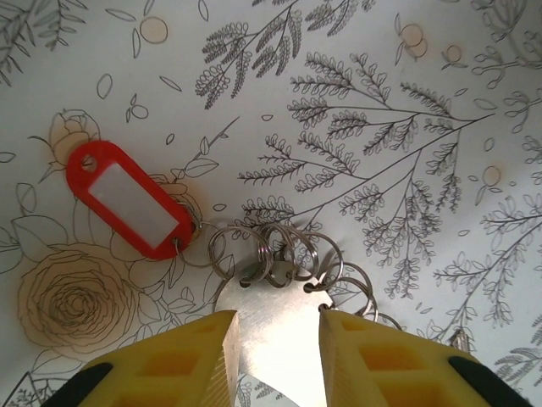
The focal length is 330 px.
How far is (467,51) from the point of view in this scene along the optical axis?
13.7 cm

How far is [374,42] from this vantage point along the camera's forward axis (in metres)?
0.129

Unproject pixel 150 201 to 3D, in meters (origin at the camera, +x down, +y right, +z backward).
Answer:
(-0.001, -0.044, -0.116)

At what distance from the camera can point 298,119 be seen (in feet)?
0.412

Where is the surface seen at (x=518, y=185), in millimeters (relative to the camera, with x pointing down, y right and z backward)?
(-8, 110, -147)

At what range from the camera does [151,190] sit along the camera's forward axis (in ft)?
0.367

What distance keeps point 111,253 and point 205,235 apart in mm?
33

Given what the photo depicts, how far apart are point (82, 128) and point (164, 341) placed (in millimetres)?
79

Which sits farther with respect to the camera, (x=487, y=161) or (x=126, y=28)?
(x=487, y=161)

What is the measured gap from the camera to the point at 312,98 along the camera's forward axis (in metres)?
0.126

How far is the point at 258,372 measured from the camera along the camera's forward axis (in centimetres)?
12.9

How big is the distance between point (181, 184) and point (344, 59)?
0.257 ft

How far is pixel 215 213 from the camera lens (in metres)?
0.122

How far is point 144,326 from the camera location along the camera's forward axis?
12.0 cm

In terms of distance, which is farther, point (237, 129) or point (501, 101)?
point (501, 101)

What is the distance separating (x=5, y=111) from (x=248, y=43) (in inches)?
3.32

